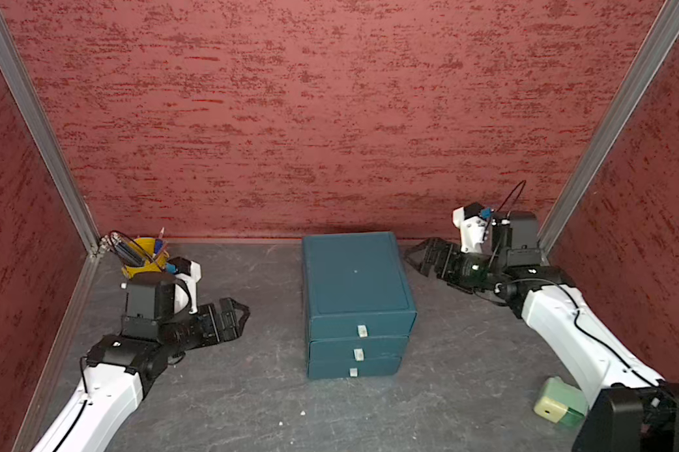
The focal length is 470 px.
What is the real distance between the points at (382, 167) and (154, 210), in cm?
57.8
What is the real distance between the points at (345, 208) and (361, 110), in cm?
27.4
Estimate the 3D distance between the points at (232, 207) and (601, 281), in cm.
87.3
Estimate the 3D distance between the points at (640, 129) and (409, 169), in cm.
45.0
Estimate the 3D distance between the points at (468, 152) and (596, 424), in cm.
73.1
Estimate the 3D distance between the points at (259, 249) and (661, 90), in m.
0.897
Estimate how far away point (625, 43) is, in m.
0.881
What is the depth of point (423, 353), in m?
1.033
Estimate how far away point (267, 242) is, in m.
1.245
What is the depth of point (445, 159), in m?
1.075
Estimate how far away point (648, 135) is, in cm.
91.6
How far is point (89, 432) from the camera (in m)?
0.485
